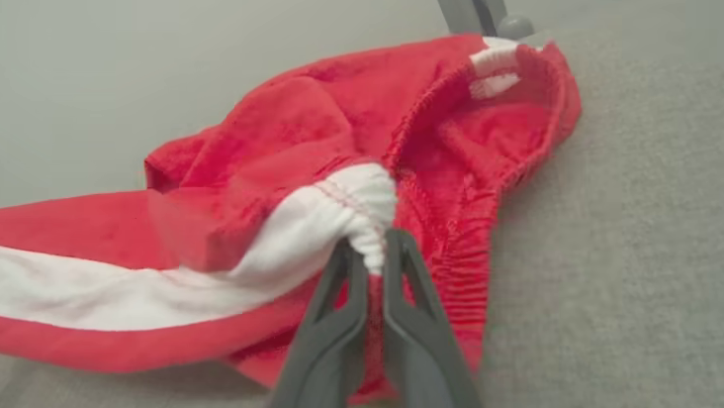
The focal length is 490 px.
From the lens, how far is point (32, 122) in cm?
79.1

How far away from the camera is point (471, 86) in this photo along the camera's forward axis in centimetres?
19.2

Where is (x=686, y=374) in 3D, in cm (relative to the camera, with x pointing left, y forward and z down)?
(-7.9, 11.5, 4.1)

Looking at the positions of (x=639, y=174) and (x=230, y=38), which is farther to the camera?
(x=230, y=38)

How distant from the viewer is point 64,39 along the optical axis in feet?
2.20

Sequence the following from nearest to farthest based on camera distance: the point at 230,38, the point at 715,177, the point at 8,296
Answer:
the point at 715,177 < the point at 8,296 < the point at 230,38

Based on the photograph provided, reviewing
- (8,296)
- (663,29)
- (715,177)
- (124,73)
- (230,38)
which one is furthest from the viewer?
(124,73)

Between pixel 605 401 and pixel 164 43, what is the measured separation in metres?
0.67

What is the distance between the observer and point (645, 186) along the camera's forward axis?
160 mm

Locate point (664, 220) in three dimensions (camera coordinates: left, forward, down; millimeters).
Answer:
(-93, 148, 5)

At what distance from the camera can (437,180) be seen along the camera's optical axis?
0.592ft

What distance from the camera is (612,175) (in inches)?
6.68

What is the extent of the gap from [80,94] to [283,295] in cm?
74.8

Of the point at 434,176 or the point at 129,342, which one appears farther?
the point at 434,176

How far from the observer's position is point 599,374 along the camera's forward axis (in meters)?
0.12

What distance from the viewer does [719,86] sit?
0.580 ft

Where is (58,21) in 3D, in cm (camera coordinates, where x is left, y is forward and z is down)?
(41.0, 65.2, -24.7)

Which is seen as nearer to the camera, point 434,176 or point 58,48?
point 434,176

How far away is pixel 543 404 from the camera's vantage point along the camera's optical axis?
0.415 feet

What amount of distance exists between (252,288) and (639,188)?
129 millimetres

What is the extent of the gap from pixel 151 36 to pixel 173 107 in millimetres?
111

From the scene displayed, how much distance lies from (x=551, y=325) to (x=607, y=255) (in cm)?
2.9

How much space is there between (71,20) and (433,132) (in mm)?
656
